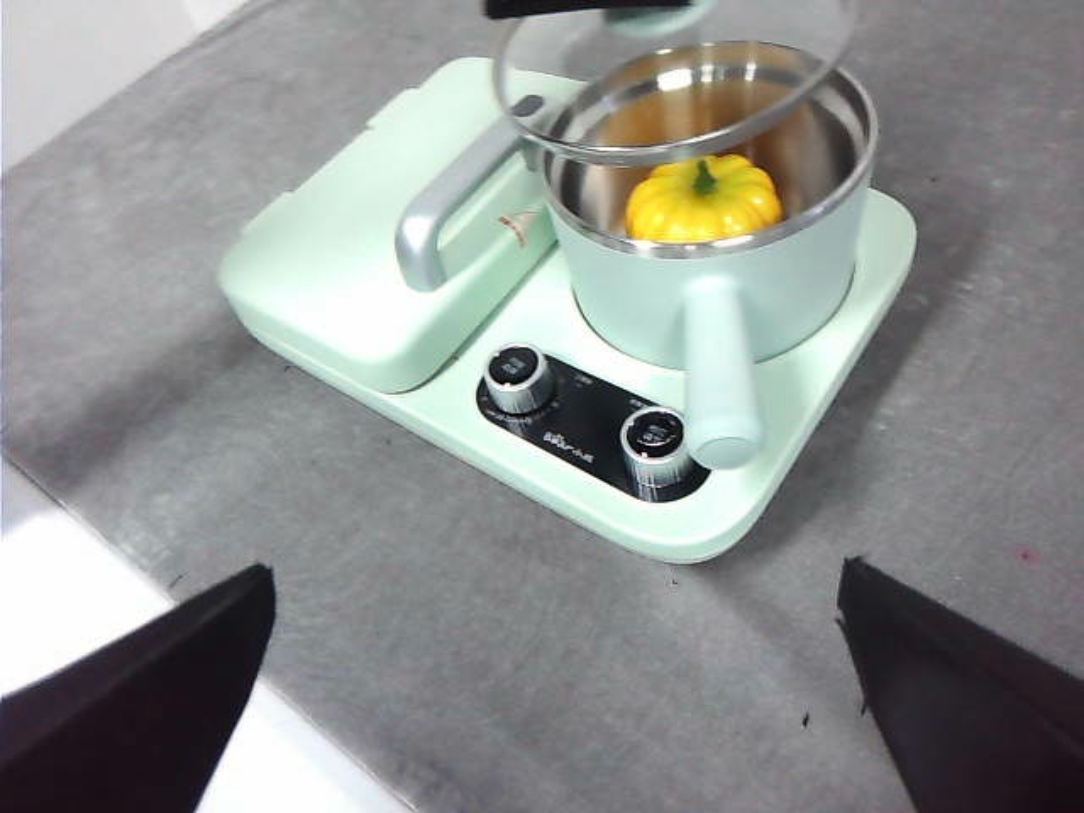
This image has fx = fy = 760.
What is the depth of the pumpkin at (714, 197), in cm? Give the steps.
Actual size ≈ 7.7 cm
Edges: (625, 208), (775, 190)
Size in the image = √((775 - 625)² + (208 - 190)²) = 151 px
Depth = focal length × actual size / size in the image = 760 × 7.7 / 151 = 38.8 cm
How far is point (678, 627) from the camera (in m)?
0.371
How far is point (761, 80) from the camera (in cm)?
38.0
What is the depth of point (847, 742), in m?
0.329
